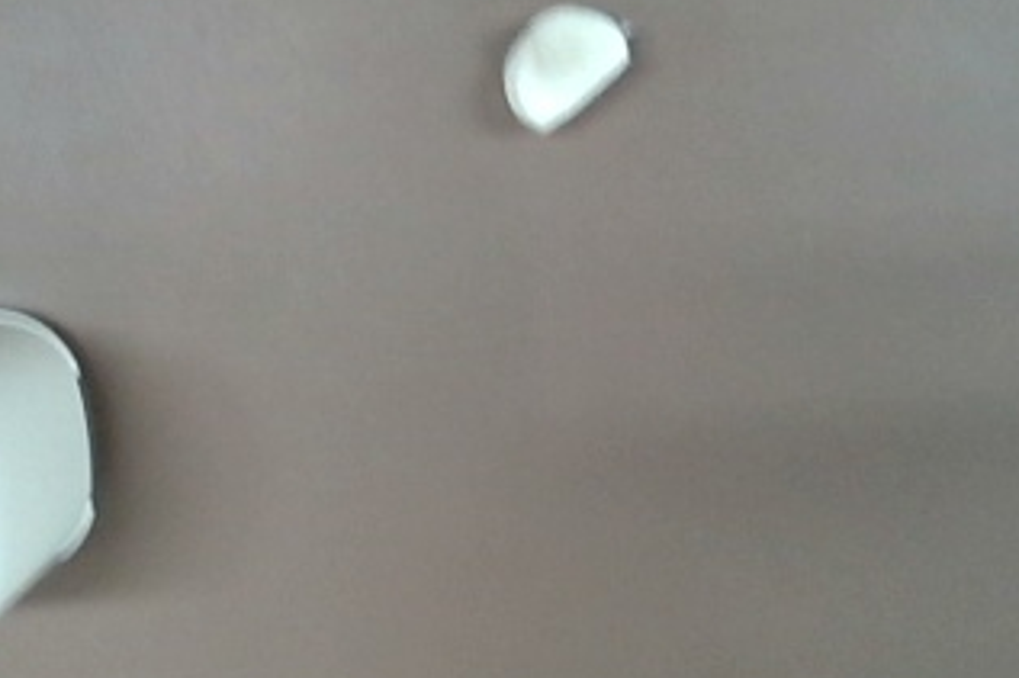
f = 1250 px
For the bun, the width is 64 mm.
The range from the camera to the bun is 589 mm.
